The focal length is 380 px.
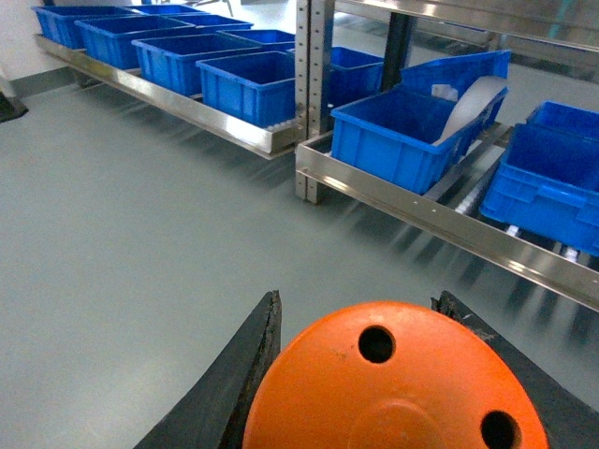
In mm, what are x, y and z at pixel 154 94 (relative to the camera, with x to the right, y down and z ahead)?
(-667, -620, 1655)

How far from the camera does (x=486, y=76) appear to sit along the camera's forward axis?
4.165ft

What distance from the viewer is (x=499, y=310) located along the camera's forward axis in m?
1.220

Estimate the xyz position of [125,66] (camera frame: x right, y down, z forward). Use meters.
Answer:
(-0.872, -0.812, 1.812)

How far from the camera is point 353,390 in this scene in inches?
2.47

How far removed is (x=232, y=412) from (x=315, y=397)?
0.56 inches

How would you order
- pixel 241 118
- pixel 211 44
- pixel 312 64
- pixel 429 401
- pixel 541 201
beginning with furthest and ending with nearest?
1. pixel 211 44
2. pixel 241 118
3. pixel 312 64
4. pixel 541 201
5. pixel 429 401

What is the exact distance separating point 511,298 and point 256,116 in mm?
1086

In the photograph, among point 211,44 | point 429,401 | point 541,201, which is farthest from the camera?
point 211,44

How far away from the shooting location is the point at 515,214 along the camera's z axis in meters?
1.002

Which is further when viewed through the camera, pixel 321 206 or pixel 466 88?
pixel 321 206

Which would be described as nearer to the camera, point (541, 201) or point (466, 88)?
point (541, 201)

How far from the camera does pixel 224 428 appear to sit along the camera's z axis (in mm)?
61

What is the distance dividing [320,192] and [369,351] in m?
1.501

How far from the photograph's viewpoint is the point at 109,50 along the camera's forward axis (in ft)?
5.887

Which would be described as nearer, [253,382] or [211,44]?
[253,382]

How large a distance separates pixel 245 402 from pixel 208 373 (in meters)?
0.011

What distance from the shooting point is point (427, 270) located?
134.0 cm

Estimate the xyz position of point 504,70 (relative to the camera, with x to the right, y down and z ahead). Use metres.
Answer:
(0.816, -0.666, 1.516)

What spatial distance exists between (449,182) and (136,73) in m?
1.509

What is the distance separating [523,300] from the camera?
1246mm

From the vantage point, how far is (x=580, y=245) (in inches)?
37.62

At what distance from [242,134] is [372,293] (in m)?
0.745
